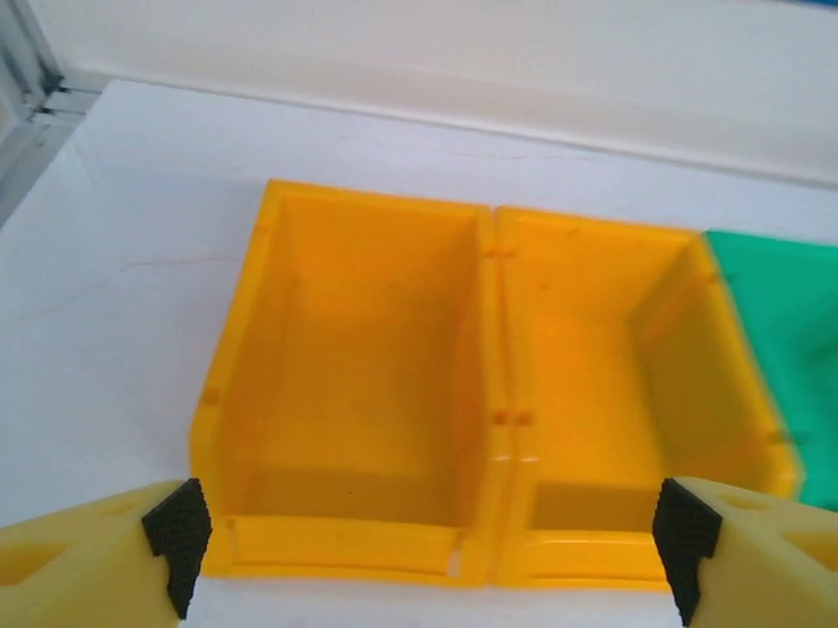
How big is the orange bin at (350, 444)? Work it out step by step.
Physical size ≈ 17.9 cm
Edge pixels: (345, 575), (359, 194)
Apparent size = √((359 − 345)² + (575 − 194)²) = 381 px
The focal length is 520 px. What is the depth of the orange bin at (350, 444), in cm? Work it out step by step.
Depth = focal length × physical size / apparent size = 520 × 17.9 / 381 = 24.4 cm
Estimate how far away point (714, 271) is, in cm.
27.0
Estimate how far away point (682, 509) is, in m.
0.084
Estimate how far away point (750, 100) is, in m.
0.431
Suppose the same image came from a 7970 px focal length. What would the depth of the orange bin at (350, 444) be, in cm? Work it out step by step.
Depth = focal length × physical size / apparent size = 7970 × 17.9 / 381 = 374.4 cm
